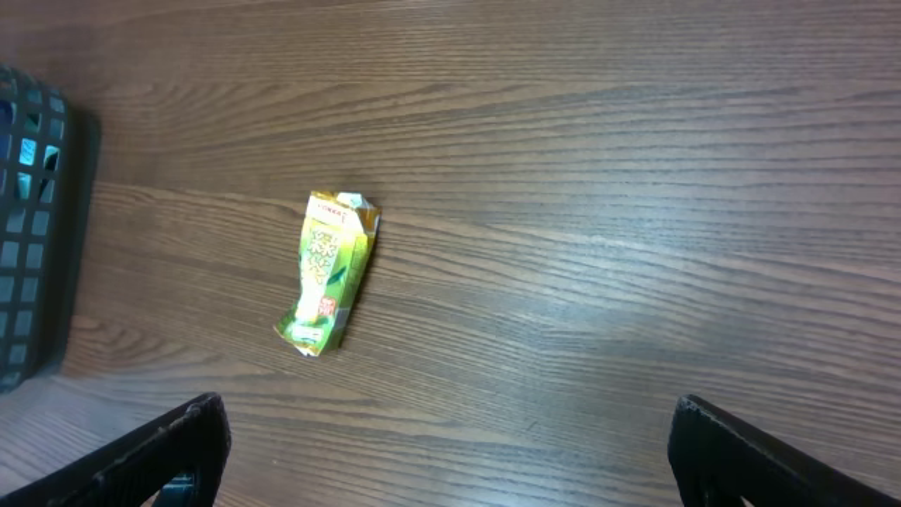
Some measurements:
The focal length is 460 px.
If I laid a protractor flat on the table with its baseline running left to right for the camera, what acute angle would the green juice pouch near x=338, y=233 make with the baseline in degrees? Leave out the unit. 77
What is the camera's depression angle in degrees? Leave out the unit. 70
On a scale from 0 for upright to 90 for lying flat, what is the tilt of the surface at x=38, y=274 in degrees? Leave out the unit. 17
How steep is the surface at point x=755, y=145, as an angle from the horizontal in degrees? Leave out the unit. 0
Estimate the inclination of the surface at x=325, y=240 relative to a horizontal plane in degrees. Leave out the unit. 25
